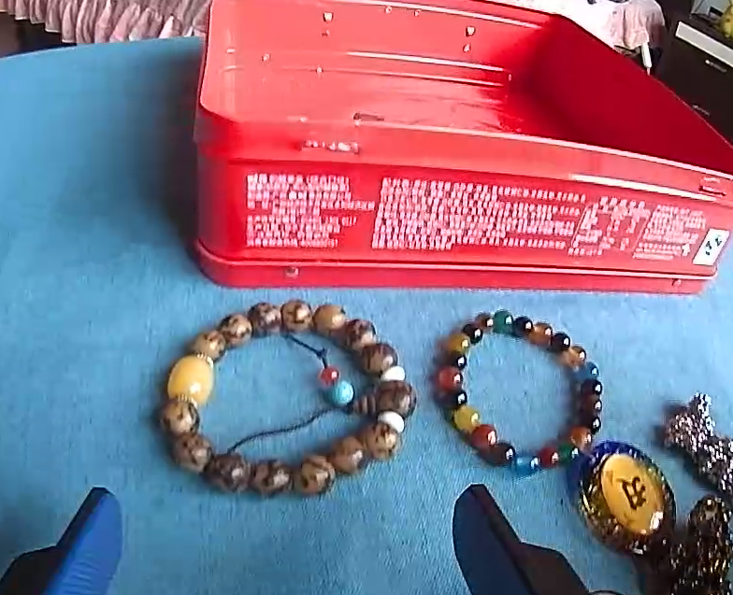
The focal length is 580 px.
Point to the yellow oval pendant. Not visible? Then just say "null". (629, 499)
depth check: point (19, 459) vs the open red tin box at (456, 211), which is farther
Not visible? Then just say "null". Looks like the open red tin box at (456, 211).
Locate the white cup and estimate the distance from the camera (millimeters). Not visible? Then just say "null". null
